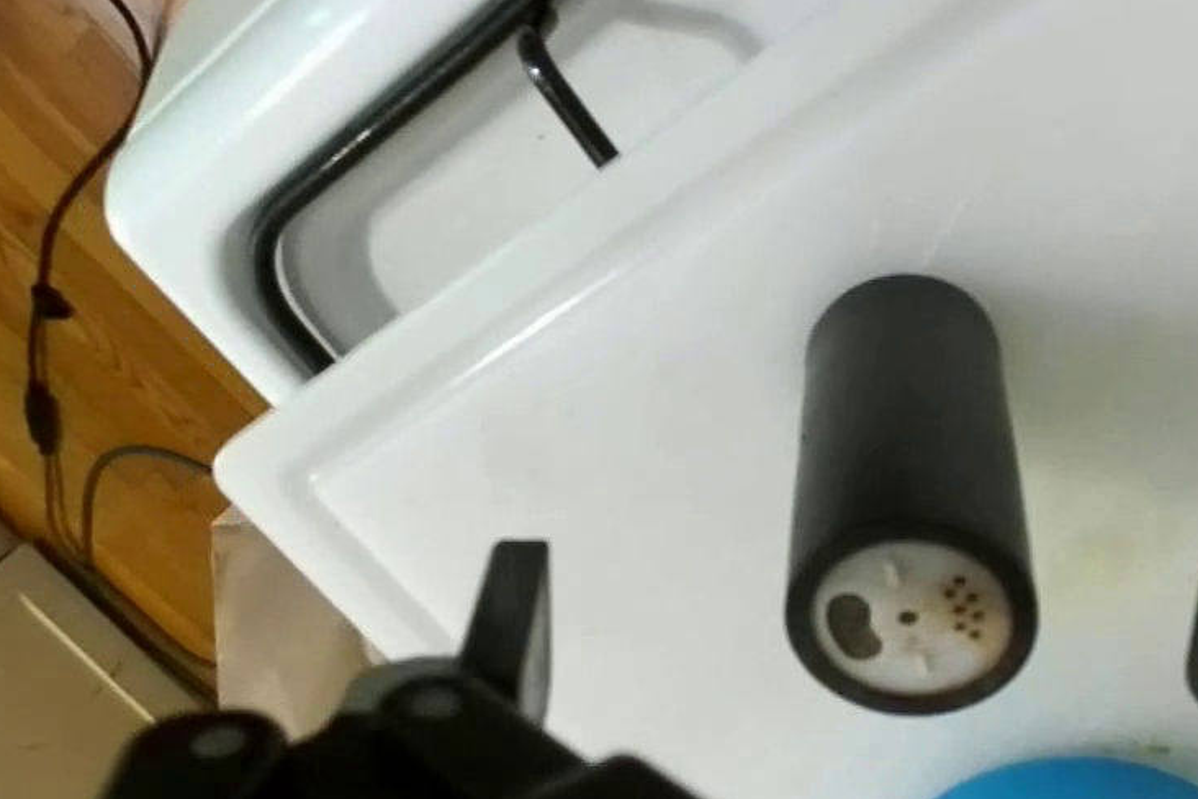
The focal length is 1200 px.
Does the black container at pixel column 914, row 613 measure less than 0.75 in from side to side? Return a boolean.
False
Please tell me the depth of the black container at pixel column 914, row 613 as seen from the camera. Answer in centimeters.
18.2
